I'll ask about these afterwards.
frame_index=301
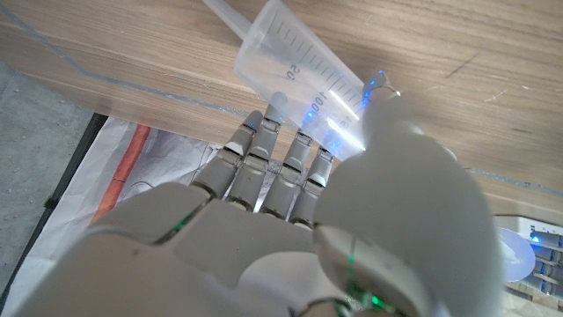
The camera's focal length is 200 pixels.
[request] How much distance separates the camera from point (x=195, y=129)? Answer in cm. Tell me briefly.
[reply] Estimated at 51.3 centimetres.
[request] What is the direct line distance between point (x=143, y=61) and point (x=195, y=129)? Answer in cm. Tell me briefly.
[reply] Around 23.9 centimetres.
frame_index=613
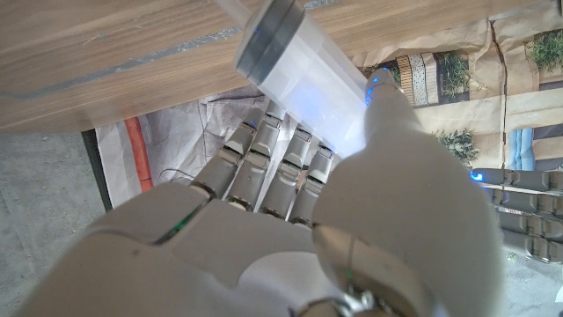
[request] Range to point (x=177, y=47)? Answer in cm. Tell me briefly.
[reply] Close to 27.5 centimetres.
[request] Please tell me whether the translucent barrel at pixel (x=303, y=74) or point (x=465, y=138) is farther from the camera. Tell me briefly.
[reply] I'd go with point (x=465, y=138).
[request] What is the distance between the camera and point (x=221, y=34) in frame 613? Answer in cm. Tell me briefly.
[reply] The camera is 26.9 centimetres from point (x=221, y=34) in frame 613.
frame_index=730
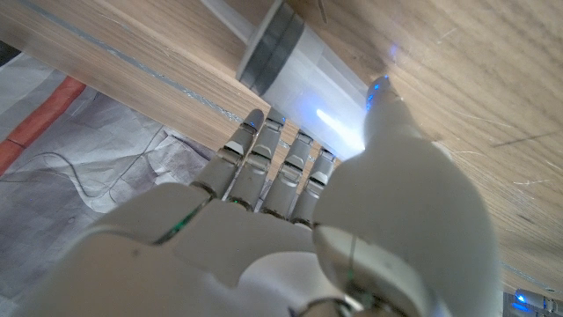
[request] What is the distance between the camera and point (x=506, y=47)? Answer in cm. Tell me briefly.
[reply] Approximately 9.2 centimetres.
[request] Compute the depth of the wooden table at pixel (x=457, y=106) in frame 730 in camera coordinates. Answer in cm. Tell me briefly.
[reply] 12.8 centimetres.
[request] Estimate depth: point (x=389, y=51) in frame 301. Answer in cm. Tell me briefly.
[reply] 17.7 centimetres or so.
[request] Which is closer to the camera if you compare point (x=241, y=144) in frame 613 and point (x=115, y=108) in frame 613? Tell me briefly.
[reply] Point (x=241, y=144) in frame 613 is closer.
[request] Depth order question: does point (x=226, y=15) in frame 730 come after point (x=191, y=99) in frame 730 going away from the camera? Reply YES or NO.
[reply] NO
